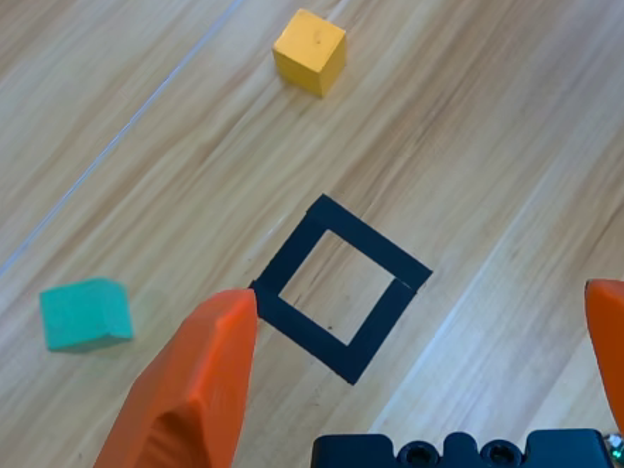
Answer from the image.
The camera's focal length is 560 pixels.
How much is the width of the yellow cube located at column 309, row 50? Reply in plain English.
From the image, the width of the yellow cube located at column 309, row 50 is estimated at 0.050 m.
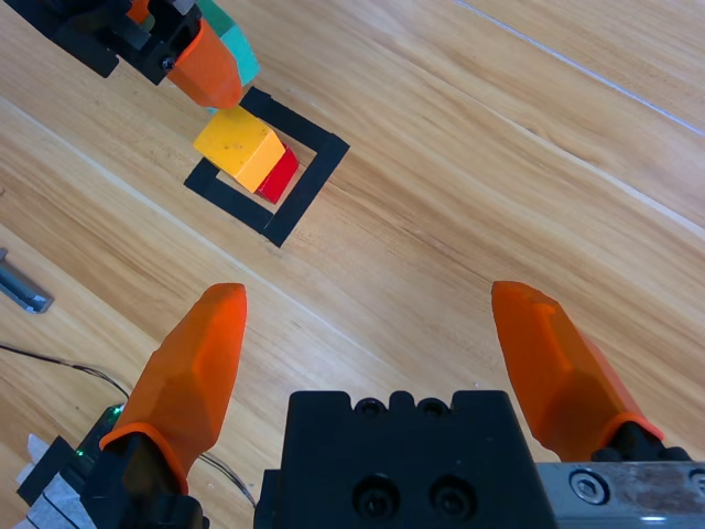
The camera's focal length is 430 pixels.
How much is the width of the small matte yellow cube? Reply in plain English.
From the image, the width of the small matte yellow cube is estimated at 0.050 m.
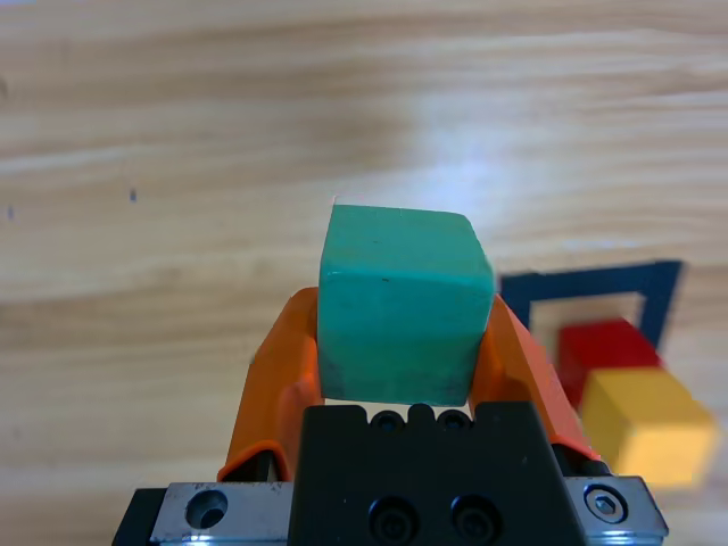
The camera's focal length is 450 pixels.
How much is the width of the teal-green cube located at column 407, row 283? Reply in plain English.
From the image, the width of the teal-green cube located at column 407, row 283 is estimated at 0.039 m.
